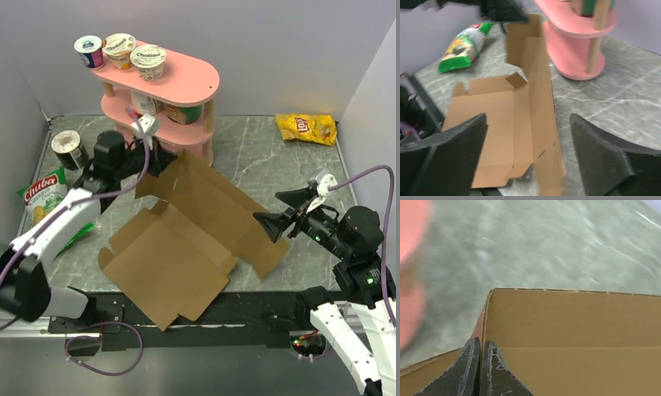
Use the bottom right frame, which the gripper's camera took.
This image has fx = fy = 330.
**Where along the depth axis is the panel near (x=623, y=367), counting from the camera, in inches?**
Looks like 9.8in.

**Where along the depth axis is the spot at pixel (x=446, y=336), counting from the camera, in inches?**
Looks like 16.5in.

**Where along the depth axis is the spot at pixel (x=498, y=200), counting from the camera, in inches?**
Looks like 22.6in.

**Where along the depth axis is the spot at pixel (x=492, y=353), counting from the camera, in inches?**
Looks like 4.8in.

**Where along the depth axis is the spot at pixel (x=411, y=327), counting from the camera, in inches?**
Looks like 14.9in.

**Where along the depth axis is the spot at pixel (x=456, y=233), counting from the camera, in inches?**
Looks like 20.0in.

